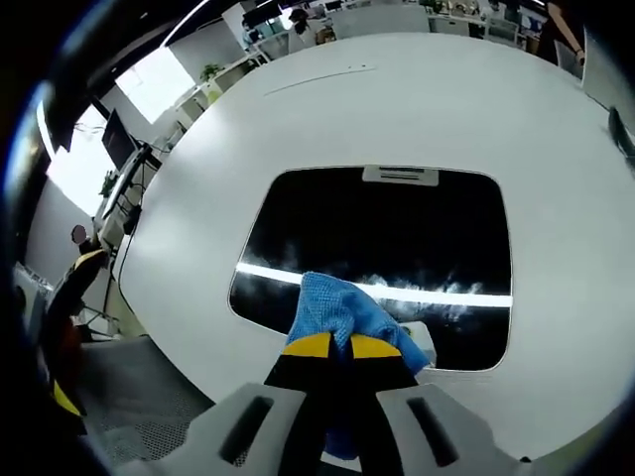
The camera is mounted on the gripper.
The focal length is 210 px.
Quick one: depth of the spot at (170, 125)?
Maybe 3127 mm.
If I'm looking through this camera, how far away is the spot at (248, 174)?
The depth is 260 mm.
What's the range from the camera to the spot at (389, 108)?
It's 232 mm away.
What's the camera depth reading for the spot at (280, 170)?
238 mm or so.
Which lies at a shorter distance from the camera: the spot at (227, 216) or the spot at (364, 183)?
The spot at (364, 183) is in front.
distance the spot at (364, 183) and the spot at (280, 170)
The distance is about 112 mm.
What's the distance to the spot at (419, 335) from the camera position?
I'd say 113 mm.
